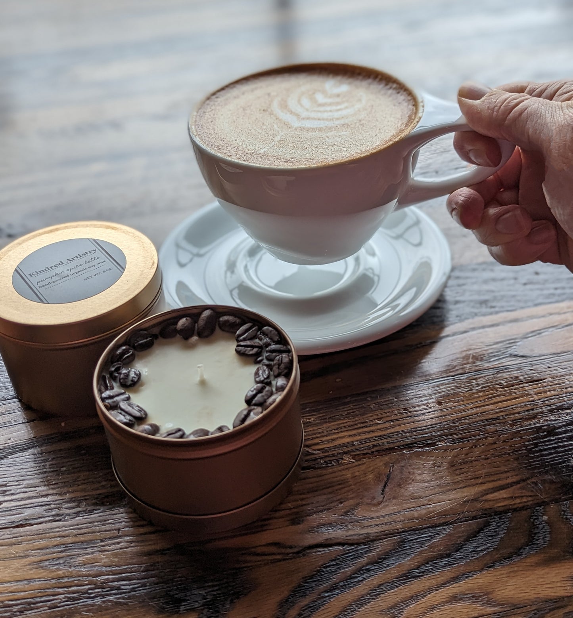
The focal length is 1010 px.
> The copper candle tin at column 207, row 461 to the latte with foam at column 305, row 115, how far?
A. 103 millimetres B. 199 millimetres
B
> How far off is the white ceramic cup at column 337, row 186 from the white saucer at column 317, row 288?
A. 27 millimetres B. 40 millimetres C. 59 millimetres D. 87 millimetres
D
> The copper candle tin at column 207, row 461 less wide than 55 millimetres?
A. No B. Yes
A
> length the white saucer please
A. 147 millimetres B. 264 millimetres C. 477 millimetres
A
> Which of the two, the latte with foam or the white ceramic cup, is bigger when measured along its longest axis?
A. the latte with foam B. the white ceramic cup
B
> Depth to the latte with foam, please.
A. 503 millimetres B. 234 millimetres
A
